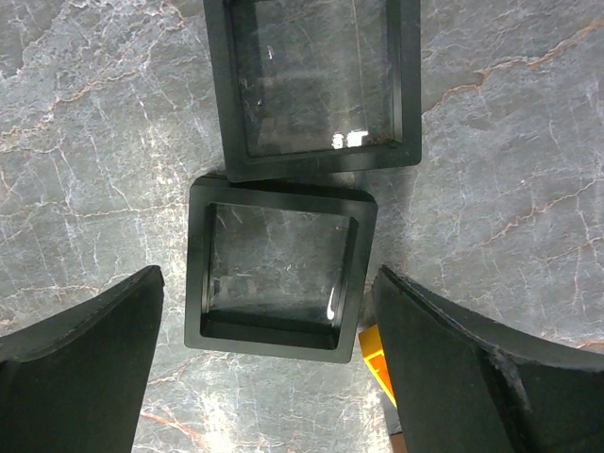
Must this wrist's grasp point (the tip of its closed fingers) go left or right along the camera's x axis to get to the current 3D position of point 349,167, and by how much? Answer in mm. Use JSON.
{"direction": "right", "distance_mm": 30}

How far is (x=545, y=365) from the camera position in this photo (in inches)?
2.37

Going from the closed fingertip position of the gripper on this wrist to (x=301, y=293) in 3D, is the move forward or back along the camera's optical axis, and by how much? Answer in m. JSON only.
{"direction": "forward", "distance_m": 0.032}

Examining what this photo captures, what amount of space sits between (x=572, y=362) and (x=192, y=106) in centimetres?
14.3

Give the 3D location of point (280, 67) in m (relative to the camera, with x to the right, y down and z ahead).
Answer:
(-0.008, -0.060, 0.154)

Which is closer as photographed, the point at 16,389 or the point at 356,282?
the point at 16,389

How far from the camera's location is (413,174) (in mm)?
166

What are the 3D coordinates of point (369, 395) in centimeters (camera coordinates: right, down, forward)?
(3.2, 8.1, 19.7)

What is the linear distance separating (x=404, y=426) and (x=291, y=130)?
0.109 metres

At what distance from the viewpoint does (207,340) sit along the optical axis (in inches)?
6.39

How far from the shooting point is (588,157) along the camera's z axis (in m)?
0.165

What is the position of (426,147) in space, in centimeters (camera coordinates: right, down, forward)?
(4.8, -3.1, 16.3)

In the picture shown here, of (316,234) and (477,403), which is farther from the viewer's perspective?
(316,234)

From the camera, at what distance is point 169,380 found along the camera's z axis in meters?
0.195

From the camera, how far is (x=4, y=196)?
0.554 ft

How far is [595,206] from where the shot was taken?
17.0 centimetres

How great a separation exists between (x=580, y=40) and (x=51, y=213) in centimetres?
21.9

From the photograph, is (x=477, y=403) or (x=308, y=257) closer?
(x=477, y=403)

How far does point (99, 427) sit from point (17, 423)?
0.108 feet

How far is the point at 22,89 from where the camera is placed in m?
0.156

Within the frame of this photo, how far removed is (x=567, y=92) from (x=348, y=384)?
15.1 centimetres

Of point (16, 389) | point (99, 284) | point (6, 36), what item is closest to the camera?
point (16, 389)

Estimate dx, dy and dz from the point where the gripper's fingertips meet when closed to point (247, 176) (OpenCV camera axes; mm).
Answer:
(-7, -36, 1)

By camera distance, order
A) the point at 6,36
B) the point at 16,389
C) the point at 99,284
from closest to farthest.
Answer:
the point at 16,389, the point at 6,36, the point at 99,284

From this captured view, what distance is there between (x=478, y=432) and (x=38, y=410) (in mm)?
79

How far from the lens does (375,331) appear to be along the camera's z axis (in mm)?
175

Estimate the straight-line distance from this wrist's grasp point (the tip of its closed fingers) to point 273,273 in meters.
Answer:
0.030
